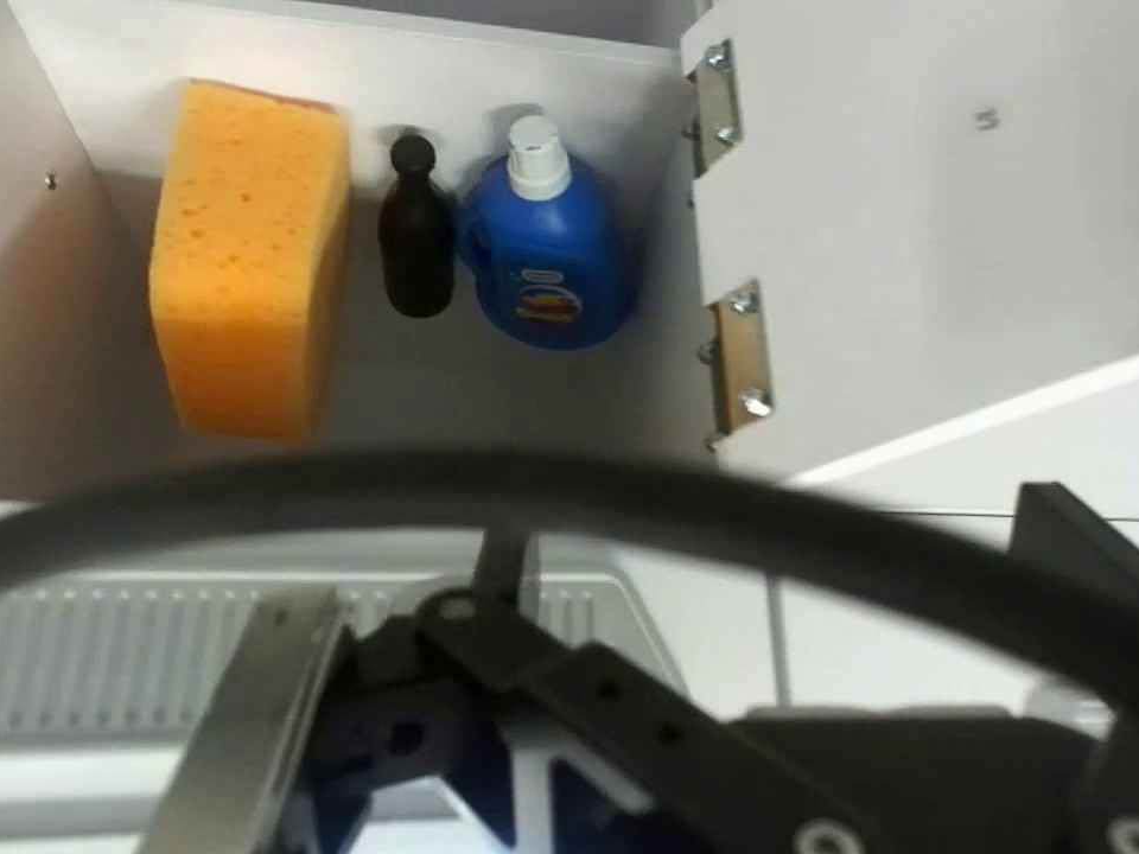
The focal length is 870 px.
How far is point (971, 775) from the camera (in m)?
0.086
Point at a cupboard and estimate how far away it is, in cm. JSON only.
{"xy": [399, 402], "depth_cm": 42.2}
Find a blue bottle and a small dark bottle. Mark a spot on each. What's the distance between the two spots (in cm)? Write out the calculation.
Blue bottle: pixel (553, 256), depth ≈ 36.2 cm
Small dark bottle: pixel (418, 236), depth ≈ 37.3 cm
Offset in the image plane ≈ 6.0 cm
Depth offset = 37.3 - 36.2 = 1.1 cm
Distance = √(offset in the image plane² + depth offset²) = √(6.0² + 1.1²) = 6.1 cm
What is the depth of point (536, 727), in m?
0.094
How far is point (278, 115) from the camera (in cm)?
31.9
